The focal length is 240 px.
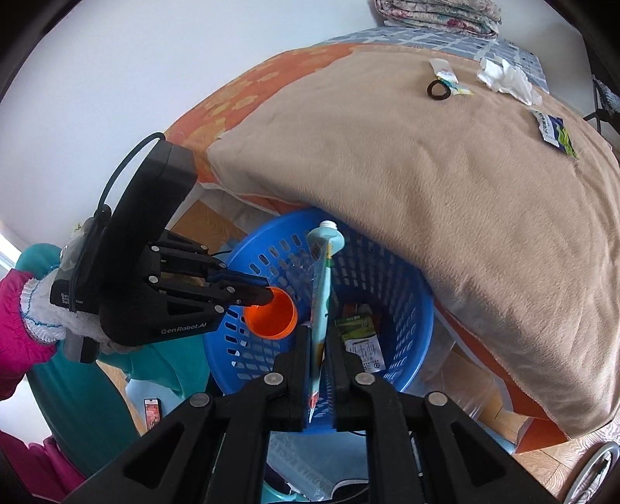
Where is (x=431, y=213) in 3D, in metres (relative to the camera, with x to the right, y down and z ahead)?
(0.097, -0.045, 0.173)

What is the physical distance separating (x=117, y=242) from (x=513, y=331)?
0.853 ft

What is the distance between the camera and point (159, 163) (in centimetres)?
8.0

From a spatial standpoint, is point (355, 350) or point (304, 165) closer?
point (304, 165)

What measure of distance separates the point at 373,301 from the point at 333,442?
0.285 meters

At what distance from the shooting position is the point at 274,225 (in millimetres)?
299

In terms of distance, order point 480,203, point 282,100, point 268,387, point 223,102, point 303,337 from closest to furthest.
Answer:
point 268,387, point 303,337, point 480,203, point 282,100, point 223,102

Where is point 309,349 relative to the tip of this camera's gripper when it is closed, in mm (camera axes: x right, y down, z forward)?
(-3, -2, -30)

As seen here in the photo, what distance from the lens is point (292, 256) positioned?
1.152ft

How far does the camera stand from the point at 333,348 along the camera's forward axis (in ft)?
0.314

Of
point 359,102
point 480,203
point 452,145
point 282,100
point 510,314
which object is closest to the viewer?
point 510,314

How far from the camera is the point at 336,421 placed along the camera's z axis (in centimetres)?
6.2

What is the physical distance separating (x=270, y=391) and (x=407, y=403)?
0.046 m

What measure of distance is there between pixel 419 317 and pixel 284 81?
565 millimetres

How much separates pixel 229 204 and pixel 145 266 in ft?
2.258

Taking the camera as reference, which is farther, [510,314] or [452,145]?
[452,145]

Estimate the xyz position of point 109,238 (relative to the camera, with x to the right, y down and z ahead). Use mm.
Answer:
(-99, -15, 84)

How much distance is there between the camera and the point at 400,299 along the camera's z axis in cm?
30.3

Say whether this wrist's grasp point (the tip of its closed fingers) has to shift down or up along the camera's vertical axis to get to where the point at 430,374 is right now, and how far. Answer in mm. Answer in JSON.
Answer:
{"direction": "down", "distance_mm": 156}

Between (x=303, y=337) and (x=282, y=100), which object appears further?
(x=282, y=100)

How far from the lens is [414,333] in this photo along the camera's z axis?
0.697 feet

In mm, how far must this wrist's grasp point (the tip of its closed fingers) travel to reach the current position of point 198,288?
89

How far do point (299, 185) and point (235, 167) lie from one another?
132 millimetres

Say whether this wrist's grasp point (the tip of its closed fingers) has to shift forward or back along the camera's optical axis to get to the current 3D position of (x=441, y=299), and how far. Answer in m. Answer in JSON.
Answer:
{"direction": "forward", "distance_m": 0.052}

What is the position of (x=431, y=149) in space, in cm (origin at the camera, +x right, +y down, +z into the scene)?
(12.1, -12.2, 19.9)

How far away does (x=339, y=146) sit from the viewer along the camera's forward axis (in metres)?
0.237

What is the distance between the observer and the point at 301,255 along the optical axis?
1.150 ft
